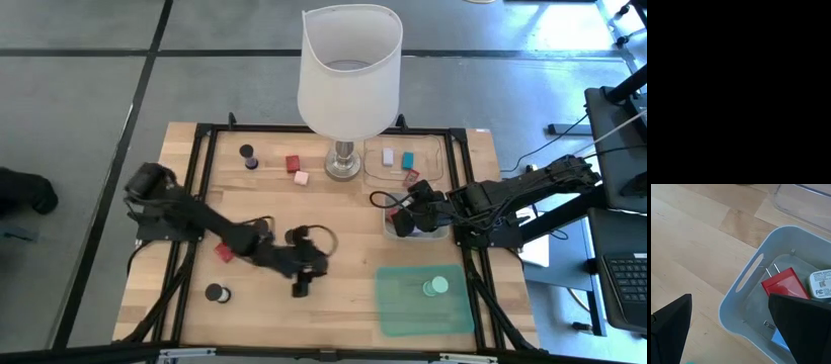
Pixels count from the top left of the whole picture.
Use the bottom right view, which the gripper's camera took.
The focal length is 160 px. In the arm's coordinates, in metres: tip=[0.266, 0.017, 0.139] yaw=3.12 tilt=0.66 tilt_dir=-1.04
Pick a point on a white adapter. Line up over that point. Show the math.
White adapter: pixel (825, 282)
Going straight down, the gripper lands at: (761, 303)
Offset right in the image: about 0.079 m
Offset up in the image: about 0.024 m
Image right, in the arm's axes = (cos(yaw), sin(yaw)) = (cos(3.12), sin(3.12)) = (-1.000, 0.022)
Image up, in the arm's axes = (-sin(yaw), cos(yaw)) = (-0.022, -1.000)
Move = offset right * image right + offset up * image up = 0.079 * (-1.000, 0.022) + 0.024 * (-0.022, -1.000) = (-0.080, -0.022) m
Target = tip + move = (0.266, 0.017) + (-0.080, -0.022) = (0.186, -0.005) m
Distance to move = sqrt((-0.080)^2 + (-0.022)^2) = 0.083 m
Lined up to begin with (within 0.02 m)? 0.083 >= 0.02, so no
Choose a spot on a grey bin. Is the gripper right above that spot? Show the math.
Grey bin: pixel (748, 284)
Going straight down, the gripper lands at: (761, 303)
Offset right in the image: about -0.014 m
Offset up in the image: about 0.026 m
Image right, in the arm's axes = (cos(yaw), sin(yaw)) = (cos(3.12), sin(3.12)) = (-1.000, 0.022)
Image up, in the arm's axes = (-sin(yaw), cos(yaw)) = (-0.022, -1.000)
Move = offset right * image right + offset up * image up = -0.014 * (-1.000, 0.022) + 0.026 * (-0.022, -1.000) = (0.013, -0.026) m
Target = tip + move = (0.266, 0.017) + (0.013, -0.026) = (0.279, -0.009) m
Distance to move = sqrt(0.013^2 + (-0.026)^2) = 0.029 m
Lined up (within 0.02 m)? 0.029 >= 0.02, so no
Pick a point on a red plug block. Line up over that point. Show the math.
Red plug block: pixel (785, 284)
Going straight down, the gripper lands at: (761, 303)
Offset right in the image: about 0.034 m
Offset up in the image: about 0.024 m
Image right, in the arm's axes = (cos(yaw), sin(yaw)) = (cos(3.12), sin(3.12)) = (-1.000, 0.022)
Image up, in the arm's axes = (-sin(yaw), cos(yaw)) = (-0.022, -1.000)
Move = offset right * image right + offset up * image up = 0.034 * (-1.000, 0.022) + 0.024 * (-0.022, -1.000) = (-0.035, -0.023) m
Target = tip + move = (0.266, 0.017) + (-0.035, -0.023) = (0.231, -0.006) m
Distance to move = sqrt((-0.035)^2 + (-0.023)^2) = 0.042 m
Lined up to begin with (within 0.02 m)? 0.042 >= 0.02, so no
